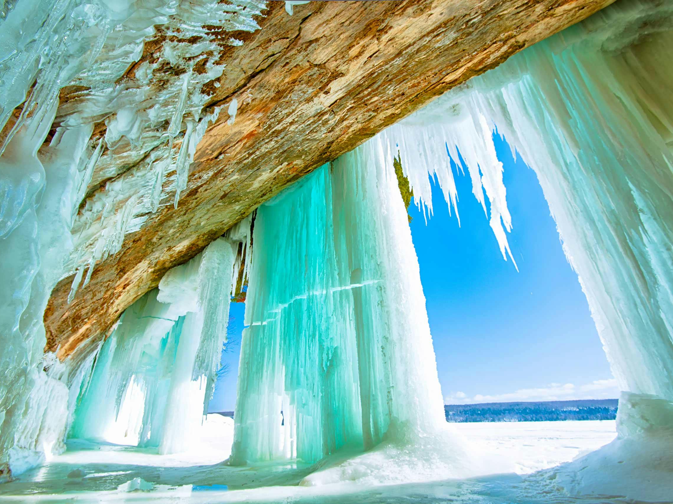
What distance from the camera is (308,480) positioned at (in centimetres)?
244

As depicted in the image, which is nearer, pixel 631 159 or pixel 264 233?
pixel 631 159

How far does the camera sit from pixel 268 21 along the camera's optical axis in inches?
81.7

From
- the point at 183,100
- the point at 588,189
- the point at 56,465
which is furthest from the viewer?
the point at 56,465

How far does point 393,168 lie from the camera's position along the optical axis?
4060 mm

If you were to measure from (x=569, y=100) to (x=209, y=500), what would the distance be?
12.7 ft

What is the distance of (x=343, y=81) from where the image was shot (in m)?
2.76

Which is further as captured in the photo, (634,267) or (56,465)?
(56,465)

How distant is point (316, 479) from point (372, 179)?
2.97 m

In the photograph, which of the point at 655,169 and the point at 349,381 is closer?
the point at 655,169

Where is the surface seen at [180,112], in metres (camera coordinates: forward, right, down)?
(2.25, -1.06, -0.94)

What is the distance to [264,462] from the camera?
3.94 meters

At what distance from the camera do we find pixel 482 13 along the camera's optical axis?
239 cm

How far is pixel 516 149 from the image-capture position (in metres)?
3.16

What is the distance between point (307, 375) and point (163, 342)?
20.8 feet

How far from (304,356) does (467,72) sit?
3347mm

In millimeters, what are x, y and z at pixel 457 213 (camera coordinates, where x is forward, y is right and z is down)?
(3964, 1392, -450)

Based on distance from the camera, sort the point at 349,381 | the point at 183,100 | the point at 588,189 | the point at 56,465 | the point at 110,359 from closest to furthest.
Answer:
the point at 183,100 → the point at 588,189 → the point at 349,381 → the point at 56,465 → the point at 110,359

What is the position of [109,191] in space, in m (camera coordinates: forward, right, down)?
(2.69, -1.84, -0.49)

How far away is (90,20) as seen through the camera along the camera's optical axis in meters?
1.39

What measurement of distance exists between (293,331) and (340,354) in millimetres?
754

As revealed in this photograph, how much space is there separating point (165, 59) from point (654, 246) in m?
3.32

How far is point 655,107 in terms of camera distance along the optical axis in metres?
2.59
